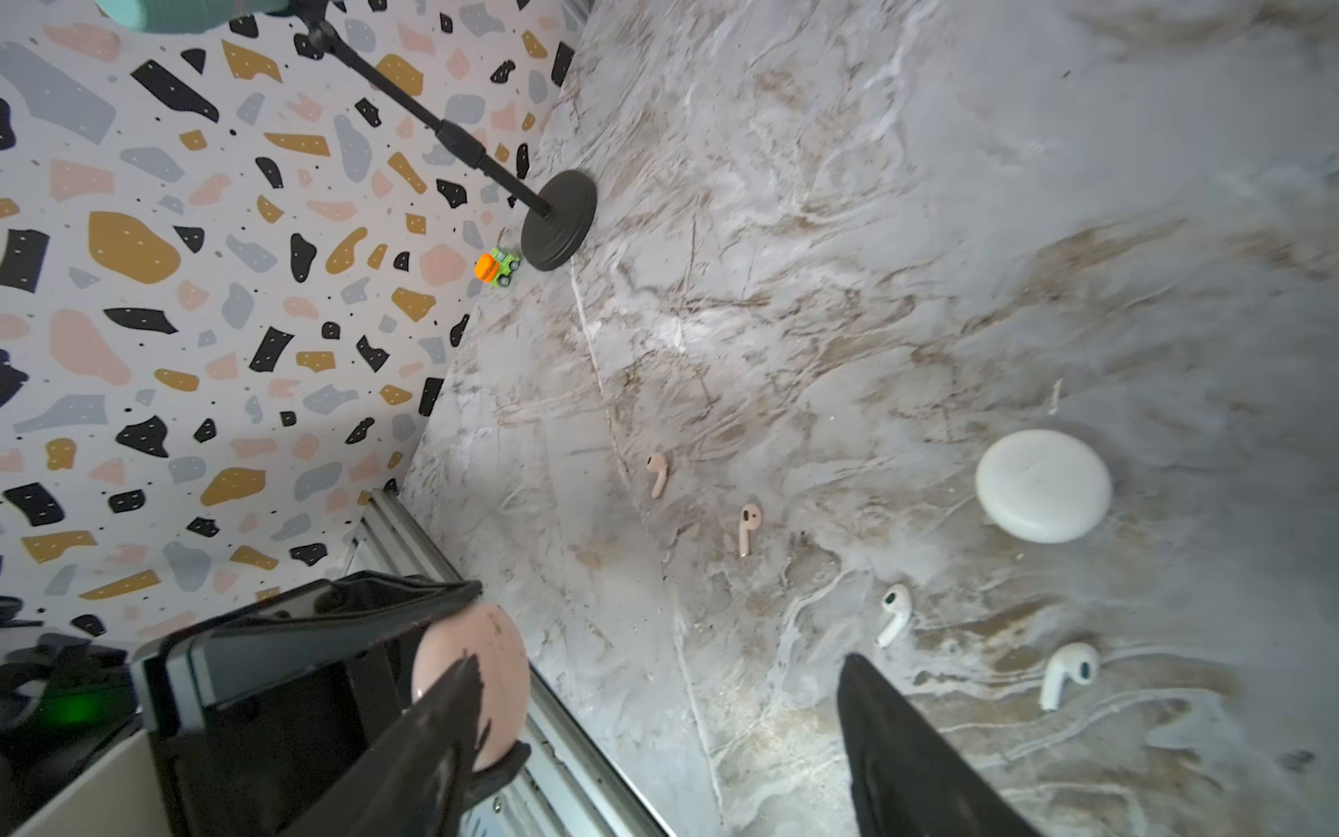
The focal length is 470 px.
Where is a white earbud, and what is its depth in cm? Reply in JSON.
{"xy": [1071, 664], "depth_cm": 20.3}
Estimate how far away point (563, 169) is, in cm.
58.5
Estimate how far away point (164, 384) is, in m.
0.504
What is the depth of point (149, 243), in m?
0.471
